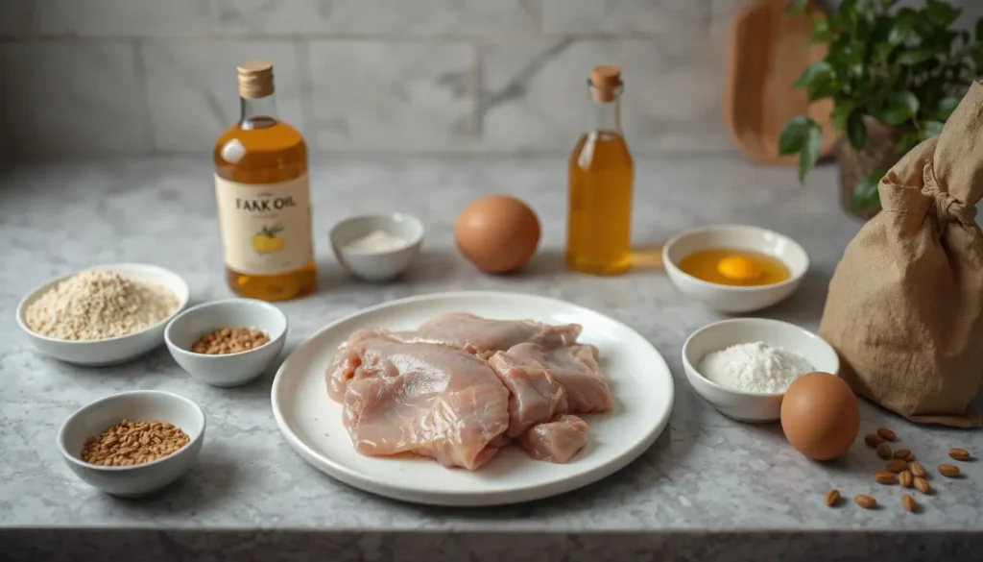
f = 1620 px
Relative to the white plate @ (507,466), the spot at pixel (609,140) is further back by 22.5 cm.
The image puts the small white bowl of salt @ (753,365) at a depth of 112.9 cm.
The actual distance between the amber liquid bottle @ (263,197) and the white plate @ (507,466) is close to 31.1 cm.
